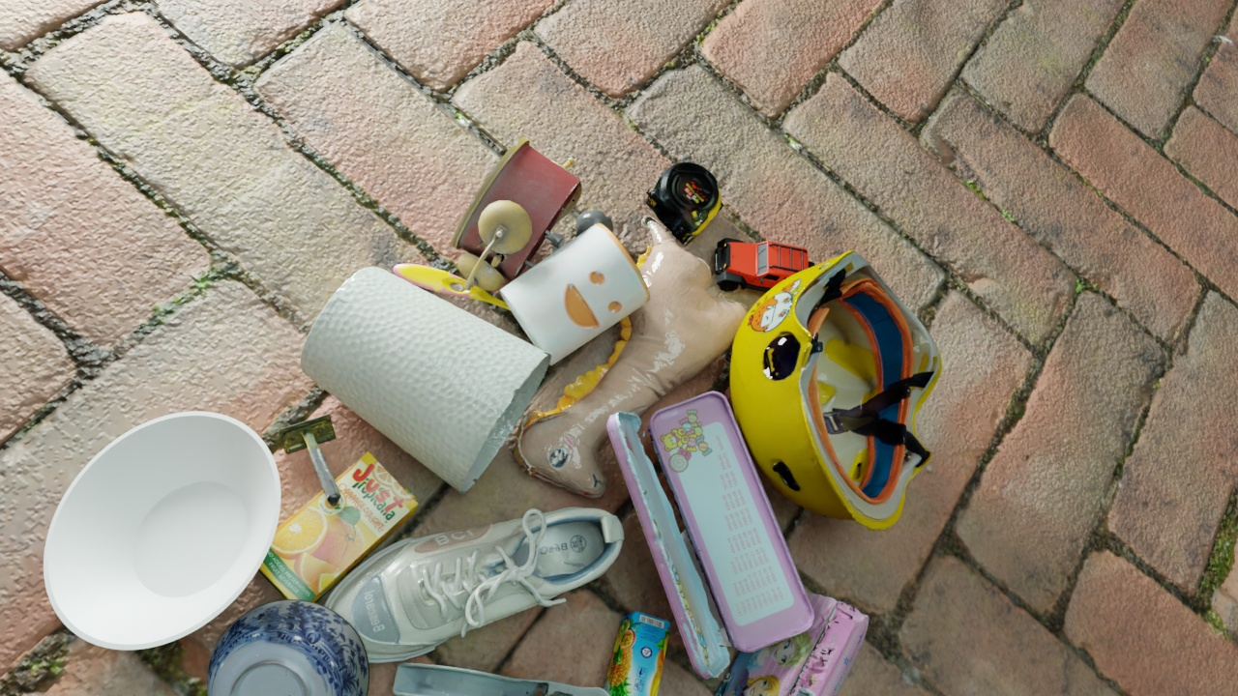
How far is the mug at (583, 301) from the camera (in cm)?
77.1
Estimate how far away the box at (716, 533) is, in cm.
72.0
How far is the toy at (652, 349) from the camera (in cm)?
81.4
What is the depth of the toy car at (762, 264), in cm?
89.7
